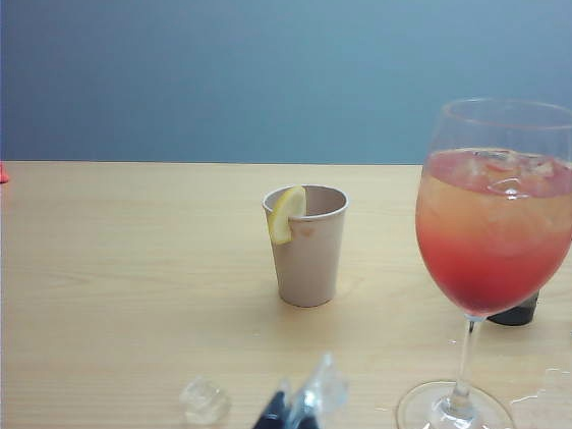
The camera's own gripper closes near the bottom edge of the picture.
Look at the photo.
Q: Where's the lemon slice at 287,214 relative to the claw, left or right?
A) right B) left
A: B
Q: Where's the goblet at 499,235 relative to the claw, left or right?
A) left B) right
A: B
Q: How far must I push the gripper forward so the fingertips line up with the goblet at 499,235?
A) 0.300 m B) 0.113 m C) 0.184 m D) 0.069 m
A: B
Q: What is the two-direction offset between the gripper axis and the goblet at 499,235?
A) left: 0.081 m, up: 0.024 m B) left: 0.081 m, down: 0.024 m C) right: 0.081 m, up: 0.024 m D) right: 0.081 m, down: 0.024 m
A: D
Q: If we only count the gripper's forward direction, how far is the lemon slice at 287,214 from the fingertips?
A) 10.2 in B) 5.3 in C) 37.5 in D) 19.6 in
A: A
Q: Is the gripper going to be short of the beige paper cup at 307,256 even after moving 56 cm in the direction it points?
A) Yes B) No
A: B
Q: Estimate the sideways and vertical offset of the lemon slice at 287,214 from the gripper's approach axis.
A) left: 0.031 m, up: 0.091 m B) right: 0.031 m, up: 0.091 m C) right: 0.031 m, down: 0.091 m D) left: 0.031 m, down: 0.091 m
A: D
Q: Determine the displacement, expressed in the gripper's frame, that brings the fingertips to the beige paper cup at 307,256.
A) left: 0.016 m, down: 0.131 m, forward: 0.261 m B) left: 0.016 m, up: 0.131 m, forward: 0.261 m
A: A
